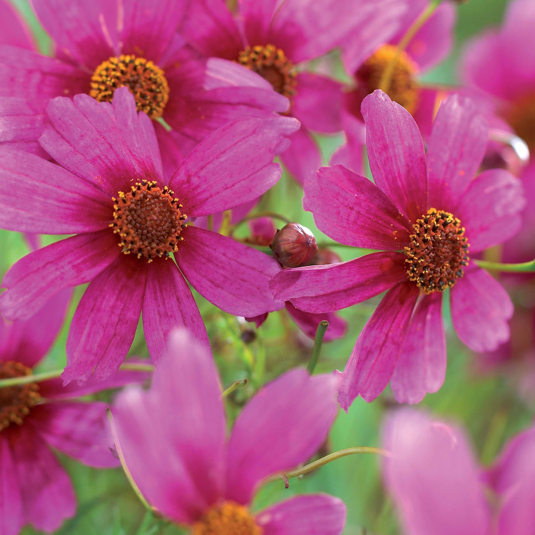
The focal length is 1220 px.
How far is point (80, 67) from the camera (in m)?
0.188
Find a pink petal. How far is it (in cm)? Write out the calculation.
Location: (176, 431)
Edge pixels: (174, 519), (177, 330)
Size in the image = sqrt((177 - 174)^2 + (519 - 330)^2) = 189 px
True size ≈ 2.2 cm
Distance from the camera = focal length * true size / size in the image = 1220 * 2.2 / 189 = 14.2 cm
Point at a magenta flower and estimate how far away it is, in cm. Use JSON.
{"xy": [126, 225], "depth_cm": 17.1}
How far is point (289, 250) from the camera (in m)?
0.167
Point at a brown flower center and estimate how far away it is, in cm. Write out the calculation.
Location: (437, 251)
Edge pixels: (431, 292), (442, 211)
Size in the image = sqrt((442 - 431)^2 + (292 - 211)^2) = 82 px
True size ≈ 1.2 cm
Distance from the camera = focal length * true size / size in the image = 1220 * 1.2 / 82 = 17.9 cm
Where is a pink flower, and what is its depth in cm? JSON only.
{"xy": [110, 53], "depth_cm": 18.9}
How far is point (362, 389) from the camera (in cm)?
16.7
